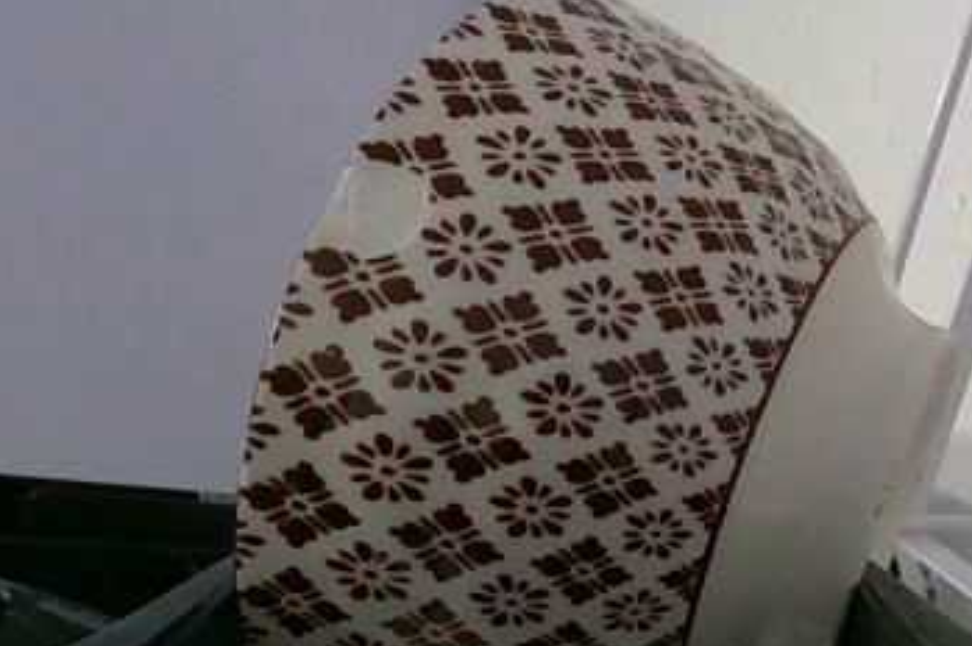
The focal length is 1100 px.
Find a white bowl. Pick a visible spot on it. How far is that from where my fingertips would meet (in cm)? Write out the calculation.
Where the fingertips would meet: pixel (553, 568), depth ≈ 14.9 cm
White bowl: pixel (605, 388), depth ≈ 11.1 cm
Ahead = object depth - fingertip depth = 11.1 - 14.9 = -3.8 cm
Right of the fingertips ≈ 0.7 cm
Down from the fingertips ≈ -2.3 cm
Total distance = sqrt(ahead^2 + right^2 + down^2) = sqrt((-3.8)^2 + 0.7^2 + (-2.3)^2) = 4.5 cm
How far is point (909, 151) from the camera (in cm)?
48.2
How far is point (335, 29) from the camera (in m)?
0.795
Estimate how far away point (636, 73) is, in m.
0.124
